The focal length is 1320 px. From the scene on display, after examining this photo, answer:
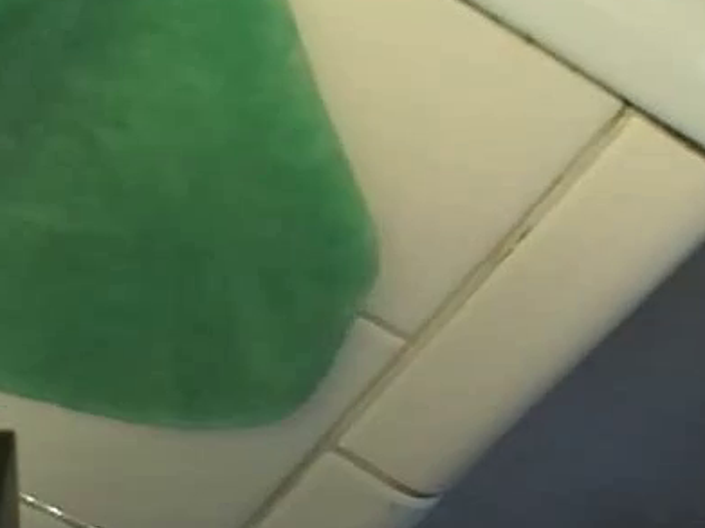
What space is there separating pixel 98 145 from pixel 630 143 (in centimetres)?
12.3

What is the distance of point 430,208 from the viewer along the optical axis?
1.081 feet

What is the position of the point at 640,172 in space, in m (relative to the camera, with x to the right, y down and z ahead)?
(0.066, -0.021, 0.325)

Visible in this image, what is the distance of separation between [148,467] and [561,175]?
140 millimetres

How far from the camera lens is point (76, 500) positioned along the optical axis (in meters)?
0.38

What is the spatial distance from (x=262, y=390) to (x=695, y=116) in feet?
0.40

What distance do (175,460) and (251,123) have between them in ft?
0.38

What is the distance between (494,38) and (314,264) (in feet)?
0.22

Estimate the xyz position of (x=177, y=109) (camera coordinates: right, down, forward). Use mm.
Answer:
(-40, -35, 301)

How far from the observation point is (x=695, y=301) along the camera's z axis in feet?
4.66

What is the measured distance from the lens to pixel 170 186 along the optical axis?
1.030ft

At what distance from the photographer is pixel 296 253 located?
0.32m

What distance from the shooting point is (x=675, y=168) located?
32.5 cm

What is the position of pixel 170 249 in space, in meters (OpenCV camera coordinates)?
(-0.045, -0.004, 0.324)

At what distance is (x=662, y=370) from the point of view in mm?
1469

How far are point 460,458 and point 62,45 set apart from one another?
163mm

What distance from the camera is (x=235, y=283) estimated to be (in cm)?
32.9

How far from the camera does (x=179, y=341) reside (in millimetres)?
339
